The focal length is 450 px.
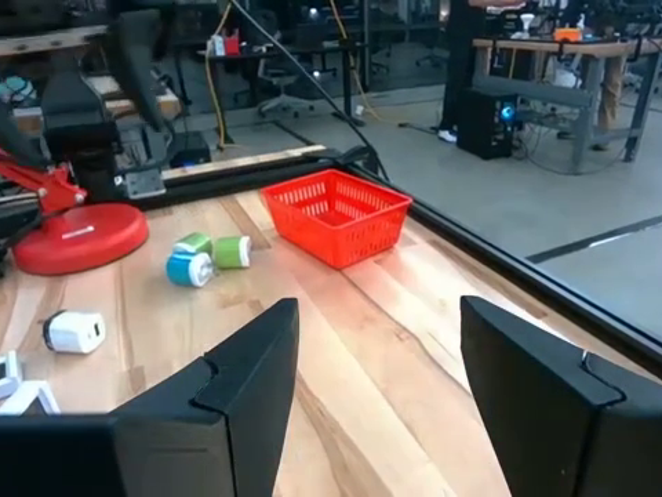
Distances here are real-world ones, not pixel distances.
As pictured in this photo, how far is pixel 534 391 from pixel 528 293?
378 millimetres

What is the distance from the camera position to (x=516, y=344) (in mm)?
77

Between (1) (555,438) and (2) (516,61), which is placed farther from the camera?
(2) (516,61)

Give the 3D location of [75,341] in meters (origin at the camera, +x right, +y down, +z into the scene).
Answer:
(-0.206, 0.075, 0.368)

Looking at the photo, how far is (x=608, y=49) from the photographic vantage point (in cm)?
281.6

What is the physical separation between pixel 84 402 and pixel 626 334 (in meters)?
0.409

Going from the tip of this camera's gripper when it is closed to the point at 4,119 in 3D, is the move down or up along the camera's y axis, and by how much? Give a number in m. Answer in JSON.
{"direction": "up", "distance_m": 0.088}

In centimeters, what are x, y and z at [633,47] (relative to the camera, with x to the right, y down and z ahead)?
(197.1, -130.5, 281.8)

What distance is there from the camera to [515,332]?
0.269 feet

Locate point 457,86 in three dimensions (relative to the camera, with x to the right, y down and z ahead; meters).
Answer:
(1.034, -1.325, 3.622)

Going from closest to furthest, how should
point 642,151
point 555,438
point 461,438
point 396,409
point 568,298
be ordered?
point 555,438
point 461,438
point 396,409
point 568,298
point 642,151

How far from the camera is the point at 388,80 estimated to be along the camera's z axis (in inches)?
197.28

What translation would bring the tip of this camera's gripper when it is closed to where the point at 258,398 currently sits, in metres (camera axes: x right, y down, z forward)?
(-0.026, 0.007, -0.035)

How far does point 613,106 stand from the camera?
3276mm

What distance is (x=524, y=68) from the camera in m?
3.557

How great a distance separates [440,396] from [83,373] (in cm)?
27.5

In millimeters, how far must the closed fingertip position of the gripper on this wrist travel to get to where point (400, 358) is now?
257

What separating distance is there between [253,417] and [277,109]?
193.28 inches

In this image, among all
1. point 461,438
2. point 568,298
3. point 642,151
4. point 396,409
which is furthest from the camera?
point 642,151

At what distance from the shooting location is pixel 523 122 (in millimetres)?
3418

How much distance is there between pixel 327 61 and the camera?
4695 millimetres

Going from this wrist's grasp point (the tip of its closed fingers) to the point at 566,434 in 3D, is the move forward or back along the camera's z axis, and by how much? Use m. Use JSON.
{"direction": "back", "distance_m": 0.045}

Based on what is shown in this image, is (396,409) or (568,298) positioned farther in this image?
(568,298)

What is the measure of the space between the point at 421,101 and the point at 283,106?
1555 mm

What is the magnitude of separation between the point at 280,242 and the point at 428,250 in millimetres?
174

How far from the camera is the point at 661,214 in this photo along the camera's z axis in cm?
242.8

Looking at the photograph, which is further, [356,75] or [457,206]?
[356,75]
